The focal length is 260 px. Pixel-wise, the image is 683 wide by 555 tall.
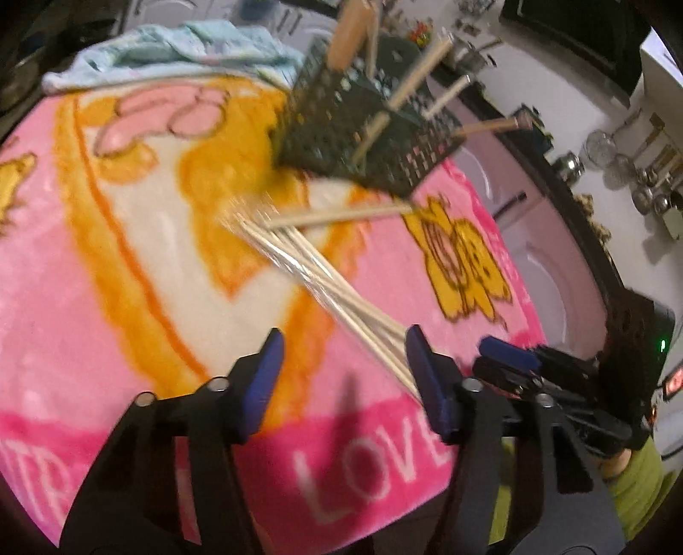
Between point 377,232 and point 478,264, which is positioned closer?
point 377,232

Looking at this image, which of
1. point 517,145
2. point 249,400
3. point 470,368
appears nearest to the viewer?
point 249,400

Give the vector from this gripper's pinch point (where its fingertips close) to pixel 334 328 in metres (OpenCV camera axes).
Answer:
(-0.004, 0.003, 0.045)

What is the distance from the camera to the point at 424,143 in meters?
0.238

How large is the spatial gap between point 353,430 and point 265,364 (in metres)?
0.087

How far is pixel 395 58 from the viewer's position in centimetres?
20.6

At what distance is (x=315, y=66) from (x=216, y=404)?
0.220m

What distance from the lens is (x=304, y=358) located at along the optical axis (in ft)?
0.503

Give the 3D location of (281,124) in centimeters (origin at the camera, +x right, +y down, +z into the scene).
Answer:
(-5.8, -14.4, 22.4)

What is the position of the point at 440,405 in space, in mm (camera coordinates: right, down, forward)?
(31, 42, 71)

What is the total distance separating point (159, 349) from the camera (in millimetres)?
112

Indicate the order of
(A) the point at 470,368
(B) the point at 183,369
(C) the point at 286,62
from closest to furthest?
(B) the point at 183,369
(A) the point at 470,368
(C) the point at 286,62

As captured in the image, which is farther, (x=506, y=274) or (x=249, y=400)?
(x=506, y=274)

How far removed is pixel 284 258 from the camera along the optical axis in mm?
181

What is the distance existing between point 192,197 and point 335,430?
7.38 inches

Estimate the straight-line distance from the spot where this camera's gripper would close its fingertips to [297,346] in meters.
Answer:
0.038

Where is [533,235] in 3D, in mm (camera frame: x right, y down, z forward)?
(430, -82, 471)

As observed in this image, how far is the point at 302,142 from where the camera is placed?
0.711 ft

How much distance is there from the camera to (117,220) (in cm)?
12.8

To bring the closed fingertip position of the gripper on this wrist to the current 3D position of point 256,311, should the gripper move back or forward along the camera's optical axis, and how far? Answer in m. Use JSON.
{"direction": "forward", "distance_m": 0.023}

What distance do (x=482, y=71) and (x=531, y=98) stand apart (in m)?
0.385

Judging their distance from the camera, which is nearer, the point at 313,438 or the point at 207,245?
the point at 313,438

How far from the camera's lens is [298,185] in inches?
9.06

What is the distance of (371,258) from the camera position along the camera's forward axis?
0.228m

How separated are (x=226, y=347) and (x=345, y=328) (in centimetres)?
8.2

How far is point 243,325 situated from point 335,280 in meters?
0.075

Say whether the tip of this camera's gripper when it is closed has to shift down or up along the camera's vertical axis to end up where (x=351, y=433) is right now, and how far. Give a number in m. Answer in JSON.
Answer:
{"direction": "down", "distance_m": 0.065}
